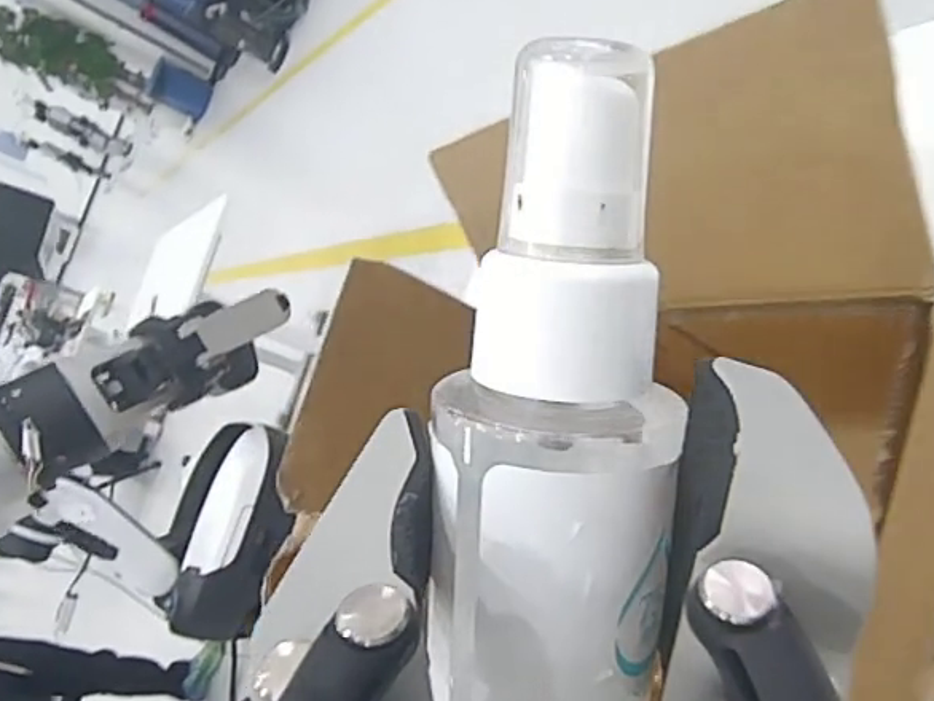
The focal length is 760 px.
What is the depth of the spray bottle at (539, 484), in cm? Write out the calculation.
True span ≈ 3.4 cm
Edge pixels: (437, 482), (673, 487)
Apparent span = √((673 − 437)² + (487 − 482)²) = 236 px
Distance from the camera = focal length × true span ÷ apparent span = 760 × 3.4 ÷ 236 = 10.9 cm
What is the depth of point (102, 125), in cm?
595.0
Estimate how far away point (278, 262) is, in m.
3.561
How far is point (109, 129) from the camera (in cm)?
595.9
